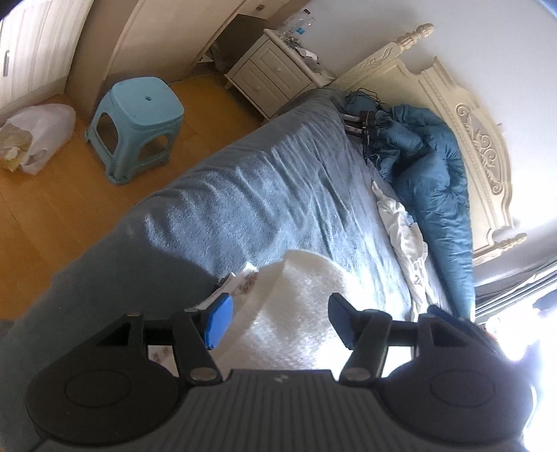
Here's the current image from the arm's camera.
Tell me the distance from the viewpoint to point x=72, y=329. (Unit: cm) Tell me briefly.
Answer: I'd say 19.9 cm.
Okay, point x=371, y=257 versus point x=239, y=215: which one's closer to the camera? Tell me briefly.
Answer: Closer: point x=239, y=215
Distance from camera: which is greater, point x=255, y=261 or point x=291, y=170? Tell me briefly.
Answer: Point x=291, y=170 is further.
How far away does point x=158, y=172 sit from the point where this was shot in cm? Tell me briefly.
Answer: About 92.3 cm from the camera.
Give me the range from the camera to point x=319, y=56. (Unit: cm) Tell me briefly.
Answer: Roughly 133.5 cm from the viewpoint.
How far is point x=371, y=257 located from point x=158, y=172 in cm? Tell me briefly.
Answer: 84.9 cm
